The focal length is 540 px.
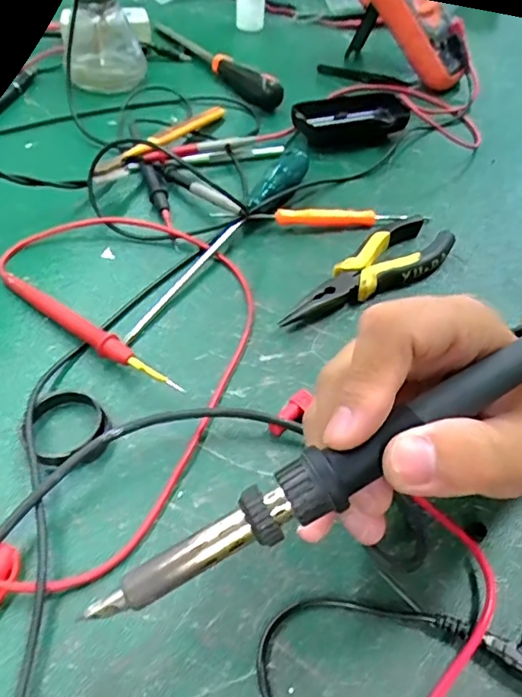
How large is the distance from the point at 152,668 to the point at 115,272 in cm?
24.6

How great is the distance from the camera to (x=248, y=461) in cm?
28.3

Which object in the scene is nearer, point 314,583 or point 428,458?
point 428,458

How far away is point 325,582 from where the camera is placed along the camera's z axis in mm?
243

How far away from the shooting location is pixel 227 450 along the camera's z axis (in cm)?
28.7

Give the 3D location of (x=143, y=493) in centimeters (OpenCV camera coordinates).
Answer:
(-5.8, 7.2, 26.8)

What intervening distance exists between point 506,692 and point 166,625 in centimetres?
14.2

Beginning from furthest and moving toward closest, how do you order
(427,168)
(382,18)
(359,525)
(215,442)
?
1. (382,18)
2. (427,168)
3. (215,442)
4. (359,525)

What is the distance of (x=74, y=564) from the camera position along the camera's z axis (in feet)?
0.795

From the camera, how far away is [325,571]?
0.246 m

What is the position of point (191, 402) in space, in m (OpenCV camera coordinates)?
(-0.040, 0.030, 0.307)

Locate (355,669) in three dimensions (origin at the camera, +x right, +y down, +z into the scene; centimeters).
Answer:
(3.9, 13.1, 22.1)

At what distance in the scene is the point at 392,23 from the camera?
574 mm

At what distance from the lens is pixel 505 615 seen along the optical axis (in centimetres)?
23.7

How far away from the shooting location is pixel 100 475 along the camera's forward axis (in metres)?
0.274

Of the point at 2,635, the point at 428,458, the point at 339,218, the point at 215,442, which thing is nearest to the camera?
the point at 428,458

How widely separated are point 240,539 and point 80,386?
176mm

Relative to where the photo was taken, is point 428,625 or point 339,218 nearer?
point 428,625

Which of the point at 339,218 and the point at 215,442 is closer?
the point at 215,442

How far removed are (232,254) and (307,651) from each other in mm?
261

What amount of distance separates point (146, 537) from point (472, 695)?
0.501 ft

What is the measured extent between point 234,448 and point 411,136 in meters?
0.374

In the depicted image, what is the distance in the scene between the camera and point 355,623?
0.762 feet
